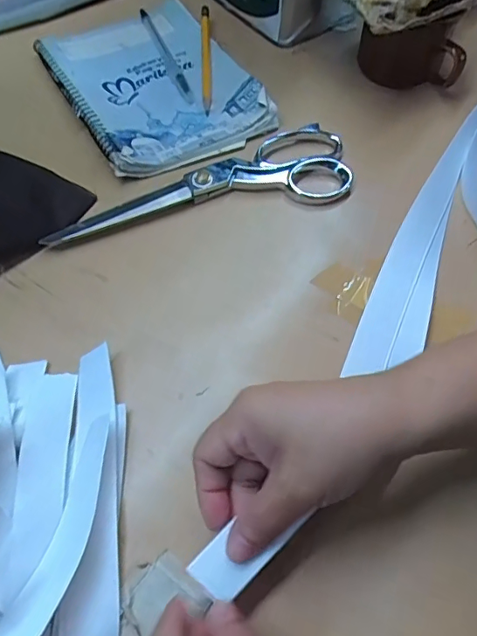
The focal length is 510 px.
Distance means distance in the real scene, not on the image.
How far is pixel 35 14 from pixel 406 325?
456 millimetres

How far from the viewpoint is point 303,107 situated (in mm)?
486

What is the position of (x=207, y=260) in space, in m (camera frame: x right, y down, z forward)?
(-0.022, -0.041, 0.363)

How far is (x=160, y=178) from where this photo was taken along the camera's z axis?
15.85 inches

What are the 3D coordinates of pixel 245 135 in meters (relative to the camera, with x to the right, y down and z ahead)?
(0.006, -0.151, 0.426)

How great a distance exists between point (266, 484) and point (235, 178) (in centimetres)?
24.7

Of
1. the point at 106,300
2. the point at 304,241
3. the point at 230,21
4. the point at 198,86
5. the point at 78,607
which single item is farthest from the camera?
the point at 230,21

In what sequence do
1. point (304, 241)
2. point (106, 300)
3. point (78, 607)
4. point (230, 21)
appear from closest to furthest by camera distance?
point (78, 607) → point (106, 300) → point (304, 241) → point (230, 21)

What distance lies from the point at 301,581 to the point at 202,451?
0.295 feet

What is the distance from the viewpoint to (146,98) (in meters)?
0.448

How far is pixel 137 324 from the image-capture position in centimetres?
34.1

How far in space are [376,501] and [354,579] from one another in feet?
0.138

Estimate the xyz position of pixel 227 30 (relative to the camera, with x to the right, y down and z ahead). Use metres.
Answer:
(-0.011, -0.292, 0.523)

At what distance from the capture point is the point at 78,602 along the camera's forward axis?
24.7 centimetres

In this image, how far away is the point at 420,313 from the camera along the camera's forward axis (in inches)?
13.24

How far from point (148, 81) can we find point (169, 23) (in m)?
0.082

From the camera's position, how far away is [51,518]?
26.2 centimetres

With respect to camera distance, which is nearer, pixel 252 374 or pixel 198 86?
pixel 252 374

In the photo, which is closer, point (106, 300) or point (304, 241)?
point (106, 300)

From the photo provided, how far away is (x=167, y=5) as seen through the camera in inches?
19.88

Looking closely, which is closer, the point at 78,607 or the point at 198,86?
the point at 78,607

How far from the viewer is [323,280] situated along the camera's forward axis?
0.356 metres

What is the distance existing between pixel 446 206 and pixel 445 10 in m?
0.161
